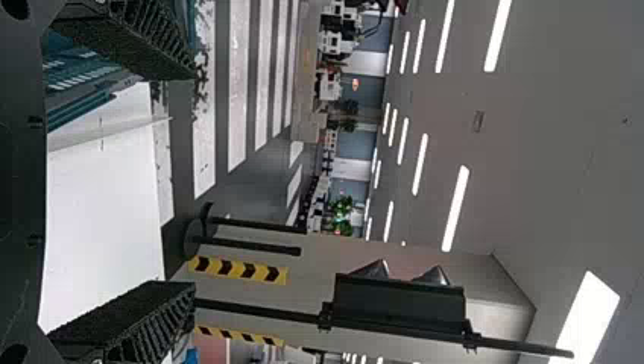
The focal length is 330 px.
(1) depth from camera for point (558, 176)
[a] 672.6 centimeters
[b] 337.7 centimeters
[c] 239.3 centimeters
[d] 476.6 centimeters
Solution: [c] 239.3 centimeters
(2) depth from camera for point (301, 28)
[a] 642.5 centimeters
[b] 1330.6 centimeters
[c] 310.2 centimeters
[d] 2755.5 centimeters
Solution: [a] 642.5 centimeters
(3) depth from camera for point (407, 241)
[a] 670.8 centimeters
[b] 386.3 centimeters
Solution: [a] 670.8 centimeters
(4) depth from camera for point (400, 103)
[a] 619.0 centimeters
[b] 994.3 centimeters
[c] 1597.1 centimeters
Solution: [b] 994.3 centimeters
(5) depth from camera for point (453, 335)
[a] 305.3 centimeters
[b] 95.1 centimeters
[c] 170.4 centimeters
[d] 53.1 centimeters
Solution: [c] 170.4 centimeters
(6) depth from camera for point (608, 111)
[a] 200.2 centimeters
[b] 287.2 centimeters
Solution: [a] 200.2 centimeters
